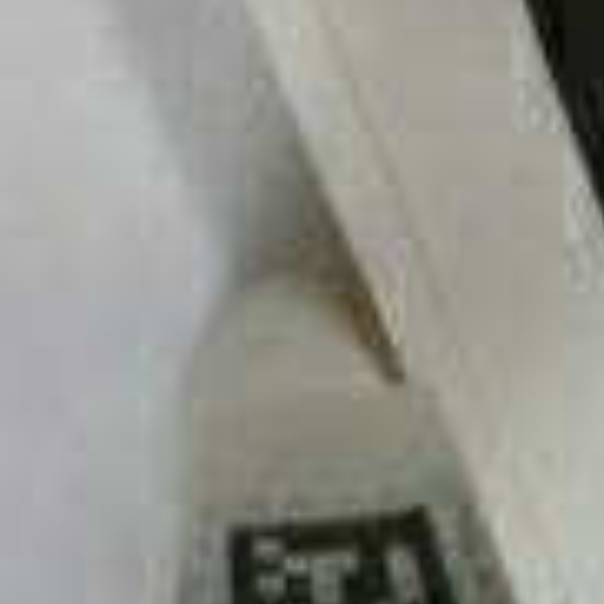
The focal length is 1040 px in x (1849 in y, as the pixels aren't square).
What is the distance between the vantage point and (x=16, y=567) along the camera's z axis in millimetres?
156

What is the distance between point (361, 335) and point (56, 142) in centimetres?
4.6

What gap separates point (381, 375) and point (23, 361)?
0.173ft

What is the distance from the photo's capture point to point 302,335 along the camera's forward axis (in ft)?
0.473

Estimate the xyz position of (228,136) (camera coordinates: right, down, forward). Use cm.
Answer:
(-1.1, -1.4, 15.3)

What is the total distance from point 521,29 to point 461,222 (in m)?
0.015

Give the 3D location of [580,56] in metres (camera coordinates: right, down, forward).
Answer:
(0.042, -0.021, 0.161)

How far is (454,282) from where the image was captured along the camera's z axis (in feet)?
0.433

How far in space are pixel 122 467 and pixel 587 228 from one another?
0.070 meters

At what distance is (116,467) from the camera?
0.514ft

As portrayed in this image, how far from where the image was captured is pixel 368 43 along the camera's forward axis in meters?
0.127

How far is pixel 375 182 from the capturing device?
0.129 m

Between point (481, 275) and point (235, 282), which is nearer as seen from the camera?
point (481, 275)

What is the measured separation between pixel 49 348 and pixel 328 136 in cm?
5.0

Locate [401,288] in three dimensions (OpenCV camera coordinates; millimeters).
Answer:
(12, -1, 131)

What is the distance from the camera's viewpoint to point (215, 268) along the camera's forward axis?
15.5cm

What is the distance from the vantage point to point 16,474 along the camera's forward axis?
0.155m

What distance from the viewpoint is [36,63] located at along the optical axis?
14.8 cm

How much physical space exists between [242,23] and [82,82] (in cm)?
2.3
